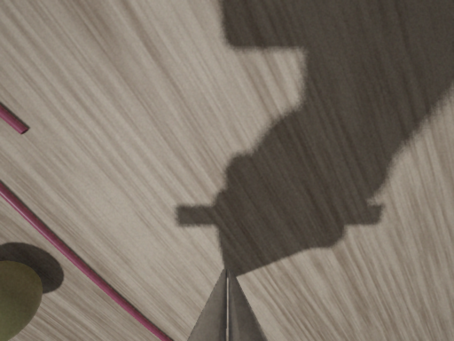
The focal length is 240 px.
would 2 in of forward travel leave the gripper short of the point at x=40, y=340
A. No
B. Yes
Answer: A. No
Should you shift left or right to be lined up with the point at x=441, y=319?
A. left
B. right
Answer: B. right
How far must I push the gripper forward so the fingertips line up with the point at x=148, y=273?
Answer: 0.2 in.
